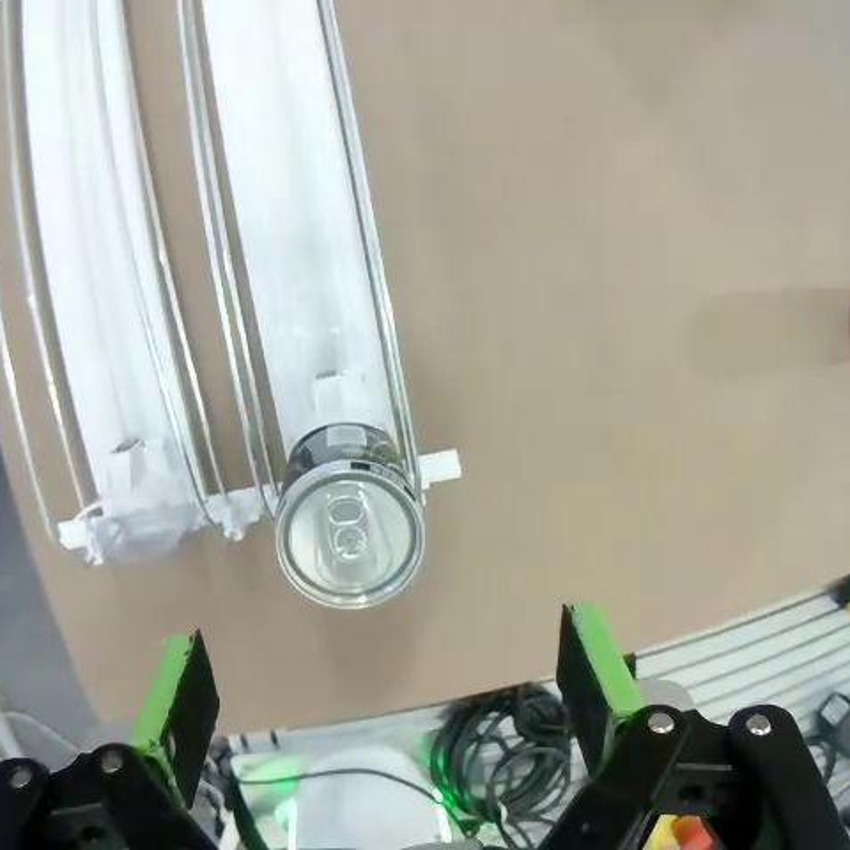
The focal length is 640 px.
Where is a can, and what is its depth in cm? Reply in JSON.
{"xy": [349, 514], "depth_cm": 22.7}
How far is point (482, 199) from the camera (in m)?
0.347
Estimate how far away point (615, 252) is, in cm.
35.6
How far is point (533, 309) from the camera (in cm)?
36.2
